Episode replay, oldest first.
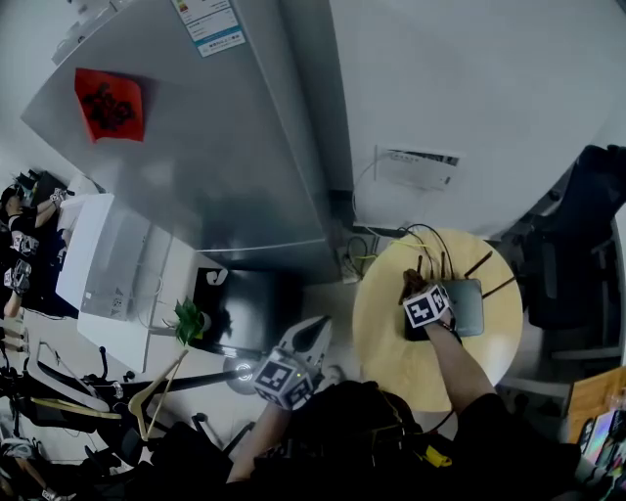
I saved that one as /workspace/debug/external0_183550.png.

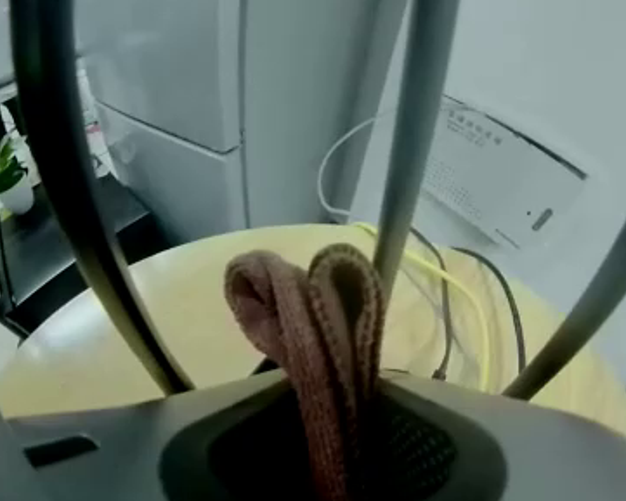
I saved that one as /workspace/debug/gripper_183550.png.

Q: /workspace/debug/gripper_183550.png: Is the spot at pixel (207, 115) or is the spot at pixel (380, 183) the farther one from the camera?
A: The spot at pixel (380, 183) lies farther out.
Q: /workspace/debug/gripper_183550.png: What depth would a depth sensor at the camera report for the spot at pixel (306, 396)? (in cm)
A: 8.2 cm, roughly.
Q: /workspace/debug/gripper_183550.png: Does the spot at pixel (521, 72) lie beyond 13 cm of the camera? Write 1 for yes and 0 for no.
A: 1
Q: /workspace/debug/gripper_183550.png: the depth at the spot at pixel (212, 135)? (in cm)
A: Depth: 35.6 cm.
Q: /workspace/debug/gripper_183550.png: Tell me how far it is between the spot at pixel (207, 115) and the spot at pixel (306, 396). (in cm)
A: ~37.8 cm
